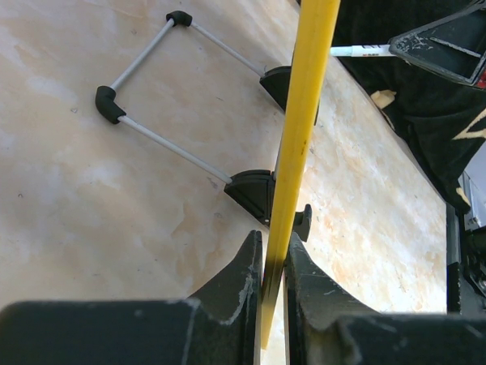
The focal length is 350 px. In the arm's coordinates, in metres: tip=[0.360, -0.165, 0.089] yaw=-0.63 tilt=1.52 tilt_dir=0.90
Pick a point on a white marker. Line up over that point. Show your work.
White marker: at (368, 50)
Spot straight below the gripper: (184, 295)
Offset right in the picture ≈ 0.105 m
Offset up in the picture ≈ 0.238 m
Picture right, in the arm's axes = (cos(yaw), sin(yaw)) = (cos(-0.63), sin(-0.63)) = (0.808, -0.589)
Picture up, in the arm's axes = (-sin(yaw), cos(yaw)) = (0.589, 0.808)
Move = offset right × picture right + offset up × picture up = 0.105 × (0.808, -0.589) + 0.238 × (0.589, 0.808) = (0.225, 0.130) m
Goal = tip + move = (0.360, -0.165) + (0.225, 0.130) = (0.585, -0.035) m
Length of the move = √(0.225² + 0.130²) = 0.260 m
Lined up to begin with (within 0.02 m)? 0.260 ≥ 0.02, so no
